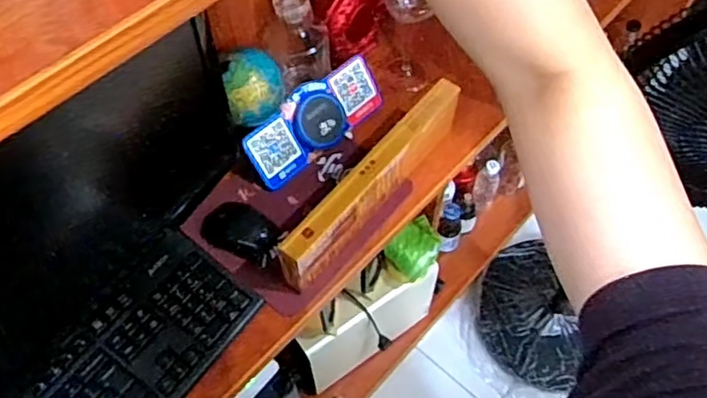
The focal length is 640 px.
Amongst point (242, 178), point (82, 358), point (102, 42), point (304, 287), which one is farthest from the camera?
point (242, 178)

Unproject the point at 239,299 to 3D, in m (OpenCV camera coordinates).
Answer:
(-0.134, 0.118, 0.757)

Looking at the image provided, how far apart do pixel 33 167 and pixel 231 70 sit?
24.2 cm

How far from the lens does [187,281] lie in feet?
2.427

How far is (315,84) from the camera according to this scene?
2.822 feet

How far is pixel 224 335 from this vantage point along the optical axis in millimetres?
736

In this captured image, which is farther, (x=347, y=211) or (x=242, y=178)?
(x=242, y=178)

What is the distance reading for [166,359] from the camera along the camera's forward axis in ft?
2.327

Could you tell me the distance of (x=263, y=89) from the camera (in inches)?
30.76

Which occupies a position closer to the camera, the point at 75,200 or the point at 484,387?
the point at 75,200

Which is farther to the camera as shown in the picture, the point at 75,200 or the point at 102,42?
the point at 75,200

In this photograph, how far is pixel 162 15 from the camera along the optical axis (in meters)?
0.337

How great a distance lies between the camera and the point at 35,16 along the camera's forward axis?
329 millimetres

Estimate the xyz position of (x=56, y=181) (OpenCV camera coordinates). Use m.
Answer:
(-0.325, -0.020, 0.706)

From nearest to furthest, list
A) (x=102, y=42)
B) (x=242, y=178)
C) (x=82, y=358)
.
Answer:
(x=102, y=42)
(x=82, y=358)
(x=242, y=178)

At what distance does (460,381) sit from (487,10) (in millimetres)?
1208

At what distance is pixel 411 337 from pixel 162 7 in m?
1.189

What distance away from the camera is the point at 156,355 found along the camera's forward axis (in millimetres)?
709

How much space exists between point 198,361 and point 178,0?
0.479 m

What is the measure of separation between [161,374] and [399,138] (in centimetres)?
38.5

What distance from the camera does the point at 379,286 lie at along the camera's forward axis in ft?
3.871

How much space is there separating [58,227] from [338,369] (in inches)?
24.64

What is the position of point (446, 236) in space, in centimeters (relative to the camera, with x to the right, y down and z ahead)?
(21.1, 8.5, 144.2)
